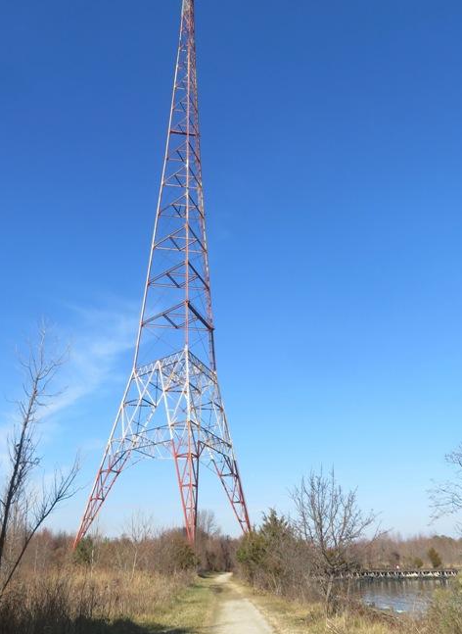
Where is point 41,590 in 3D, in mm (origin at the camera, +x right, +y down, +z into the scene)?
(-3798, 5467, 10128)

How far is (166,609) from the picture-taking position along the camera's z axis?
18.8 metres

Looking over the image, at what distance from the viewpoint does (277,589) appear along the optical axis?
25.1 metres

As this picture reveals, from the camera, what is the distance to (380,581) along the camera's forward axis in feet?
237

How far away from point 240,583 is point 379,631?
28537mm

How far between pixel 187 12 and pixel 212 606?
118 feet

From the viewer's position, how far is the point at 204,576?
4751cm

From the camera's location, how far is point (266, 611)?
764 inches

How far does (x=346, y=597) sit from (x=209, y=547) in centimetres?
5884

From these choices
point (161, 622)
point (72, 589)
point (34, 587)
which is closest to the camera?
point (34, 587)

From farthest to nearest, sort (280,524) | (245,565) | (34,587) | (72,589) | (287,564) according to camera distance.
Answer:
(245,565) → (280,524) → (287,564) → (72,589) → (34,587)

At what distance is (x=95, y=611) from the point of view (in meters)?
13.7

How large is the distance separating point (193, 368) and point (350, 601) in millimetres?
17350

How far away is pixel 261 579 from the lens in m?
29.2

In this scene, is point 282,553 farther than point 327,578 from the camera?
Yes

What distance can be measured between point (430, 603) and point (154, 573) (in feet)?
63.7

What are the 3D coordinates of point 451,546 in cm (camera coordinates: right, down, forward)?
(474, 494, 1126)

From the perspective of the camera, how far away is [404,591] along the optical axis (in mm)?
49450

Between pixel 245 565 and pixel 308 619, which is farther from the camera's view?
pixel 245 565

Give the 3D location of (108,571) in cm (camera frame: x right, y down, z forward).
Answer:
(-570, 1177, 2352)

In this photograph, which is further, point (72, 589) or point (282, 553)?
point (282, 553)

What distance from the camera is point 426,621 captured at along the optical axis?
10.3 m

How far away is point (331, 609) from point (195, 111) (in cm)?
3076
